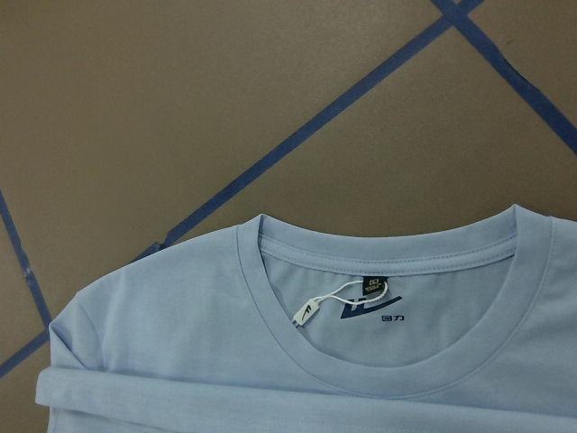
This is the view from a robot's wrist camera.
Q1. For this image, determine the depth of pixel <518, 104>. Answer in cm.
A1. It's about 25.2 centimeters away.

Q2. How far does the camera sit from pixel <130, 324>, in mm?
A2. It's 321 millimeters away.

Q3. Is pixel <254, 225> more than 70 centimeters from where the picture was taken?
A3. no

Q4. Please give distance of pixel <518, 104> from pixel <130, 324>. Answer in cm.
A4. Just about 31.0 centimeters.

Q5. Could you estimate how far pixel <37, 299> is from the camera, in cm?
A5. Roughly 36.0 centimeters.

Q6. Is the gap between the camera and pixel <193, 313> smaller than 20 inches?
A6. yes

